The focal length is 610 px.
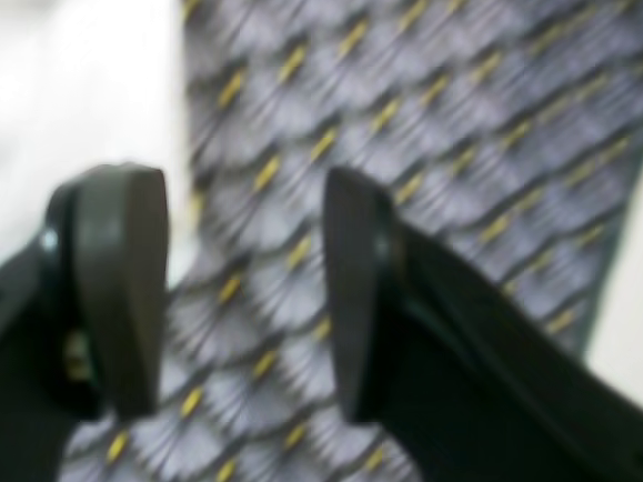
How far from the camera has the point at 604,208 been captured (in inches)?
11.02

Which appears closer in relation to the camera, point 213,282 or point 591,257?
point 213,282

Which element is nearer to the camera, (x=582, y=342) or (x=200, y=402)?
(x=200, y=402)

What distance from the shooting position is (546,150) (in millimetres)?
259

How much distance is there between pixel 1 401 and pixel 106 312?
0.018 meters

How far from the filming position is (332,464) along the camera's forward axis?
8.54 inches

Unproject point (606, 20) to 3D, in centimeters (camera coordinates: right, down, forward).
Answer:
(11.5, -9.0, 26.9)

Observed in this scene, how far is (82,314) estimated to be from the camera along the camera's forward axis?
0.082 meters

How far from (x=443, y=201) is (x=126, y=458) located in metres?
0.143

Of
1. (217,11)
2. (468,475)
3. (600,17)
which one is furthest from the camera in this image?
(600,17)

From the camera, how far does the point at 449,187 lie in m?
0.236

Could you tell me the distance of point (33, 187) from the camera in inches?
6.29

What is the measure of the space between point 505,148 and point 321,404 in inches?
4.81

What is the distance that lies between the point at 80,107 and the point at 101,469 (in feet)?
0.354

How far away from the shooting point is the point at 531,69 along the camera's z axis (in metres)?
0.252

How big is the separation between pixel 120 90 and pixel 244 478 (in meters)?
0.131

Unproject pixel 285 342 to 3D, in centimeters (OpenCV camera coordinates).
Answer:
(-1.3, 3.4, 20.4)

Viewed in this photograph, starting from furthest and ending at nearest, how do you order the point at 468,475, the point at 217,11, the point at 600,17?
1. the point at 600,17
2. the point at 217,11
3. the point at 468,475

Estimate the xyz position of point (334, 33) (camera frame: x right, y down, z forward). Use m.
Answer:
(0.003, -0.069, 0.206)

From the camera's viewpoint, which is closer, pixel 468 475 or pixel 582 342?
pixel 468 475

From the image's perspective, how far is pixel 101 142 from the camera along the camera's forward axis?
16.9 cm

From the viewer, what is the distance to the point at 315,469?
214mm

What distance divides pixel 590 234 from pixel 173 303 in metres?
0.185
